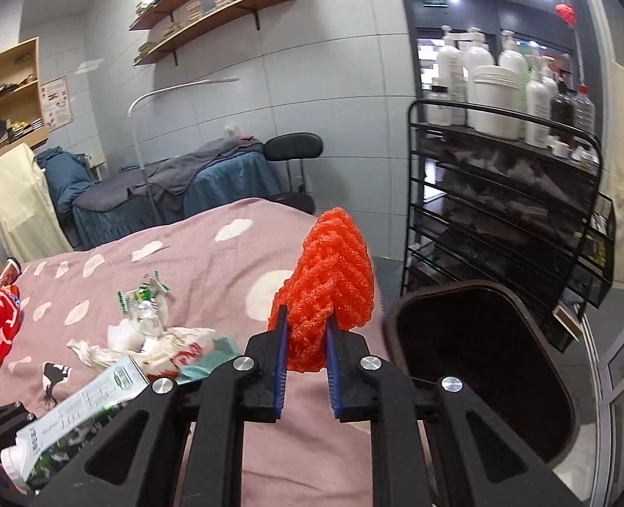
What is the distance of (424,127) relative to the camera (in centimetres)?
53.8

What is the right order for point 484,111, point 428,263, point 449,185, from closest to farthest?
point 484,111 < point 449,185 < point 428,263

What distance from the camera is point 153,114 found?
60.91 inches

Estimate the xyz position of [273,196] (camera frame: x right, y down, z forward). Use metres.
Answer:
(-0.186, -0.275, 1.266)

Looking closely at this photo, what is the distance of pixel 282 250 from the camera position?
0.344 metres

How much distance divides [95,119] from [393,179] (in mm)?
3052

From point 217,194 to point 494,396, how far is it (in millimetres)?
1052

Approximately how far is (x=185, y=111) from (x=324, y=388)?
6.037 feet

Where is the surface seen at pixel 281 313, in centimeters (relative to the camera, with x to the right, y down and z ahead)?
(-1.2, 2.5, 10.8)

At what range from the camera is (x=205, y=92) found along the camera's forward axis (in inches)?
51.31

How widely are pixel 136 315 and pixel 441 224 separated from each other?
2.332 ft

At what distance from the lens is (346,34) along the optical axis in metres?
0.873

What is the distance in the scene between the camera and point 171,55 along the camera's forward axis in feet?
3.961

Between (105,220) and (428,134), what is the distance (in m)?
1.613

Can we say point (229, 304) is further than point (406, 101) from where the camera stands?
No

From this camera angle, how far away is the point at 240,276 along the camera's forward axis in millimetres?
319

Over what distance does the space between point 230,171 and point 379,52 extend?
83.5 centimetres

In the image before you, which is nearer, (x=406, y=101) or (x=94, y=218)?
(x=406, y=101)

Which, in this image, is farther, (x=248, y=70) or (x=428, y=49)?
(x=248, y=70)

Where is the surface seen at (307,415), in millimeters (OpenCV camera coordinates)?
(-2, 111, 158)

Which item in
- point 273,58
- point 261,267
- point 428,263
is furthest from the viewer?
point 273,58

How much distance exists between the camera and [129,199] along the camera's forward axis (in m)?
0.939

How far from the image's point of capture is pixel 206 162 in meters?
0.967
